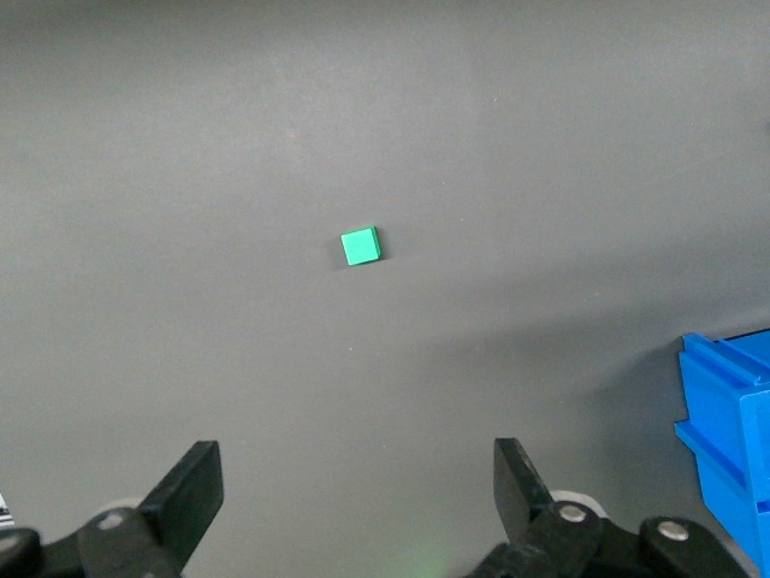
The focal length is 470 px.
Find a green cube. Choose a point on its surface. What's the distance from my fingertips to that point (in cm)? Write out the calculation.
Where the fingertips would meet: at (359, 470), depth ~ 16.4 cm
Green cube: at (360, 246), depth ~ 55.0 cm
Ahead = object depth - fingertip depth = 55.0 - 16.4 = 38.6 cm
Right of the fingertips ~ -2.3 cm
Down from the fingertips ~ -11.9 cm
Distance = sqrt(ahead**2 + right**2 + down**2) = sqrt(38.6**2 + (-2.3)**2 + (-11.9)**2) = 40.5 cm
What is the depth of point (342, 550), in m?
0.665
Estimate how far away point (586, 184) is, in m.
0.533
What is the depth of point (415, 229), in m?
0.556
